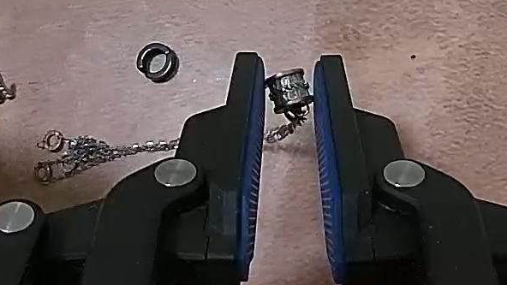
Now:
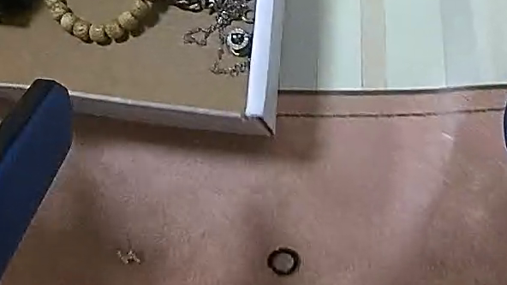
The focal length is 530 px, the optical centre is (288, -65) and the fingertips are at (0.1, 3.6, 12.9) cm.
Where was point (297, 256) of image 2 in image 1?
[174, 53]
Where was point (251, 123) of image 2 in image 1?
out of view
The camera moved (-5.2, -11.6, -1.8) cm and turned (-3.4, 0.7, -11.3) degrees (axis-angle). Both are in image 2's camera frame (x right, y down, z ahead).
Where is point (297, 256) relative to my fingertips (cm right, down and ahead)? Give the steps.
Match in image 1: (174, 53)
Lens distortion: too large to triangulate
Depth by eye ≈ 19.8 cm
Right of the camera ≈ 0.4 cm
Down from the camera ≈ 13.9 cm
From the fingertips = (right, down, depth) − fingertips = (0.4, 13.9, 19.8) − (0.1, 3.6, 12.9) = (0.3, 10.3, 6.9) cm
Would the fingertips close on that exact spot? no
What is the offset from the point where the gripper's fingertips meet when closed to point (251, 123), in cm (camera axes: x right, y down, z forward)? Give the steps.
Match in image 1: out of view, so can't triangulate
Depth by eye ≈ 17.9 cm
Right of the camera ≈ -1.3 cm
Down from the camera ≈ 6.7 cm
From the fingertips = (right, down, depth) − fingertips = (-1.3, 6.7, 17.9) − (0.1, 3.6, 12.9) = (-1.4, 3.1, 5.0) cm
Would the fingertips close on that exact spot? no
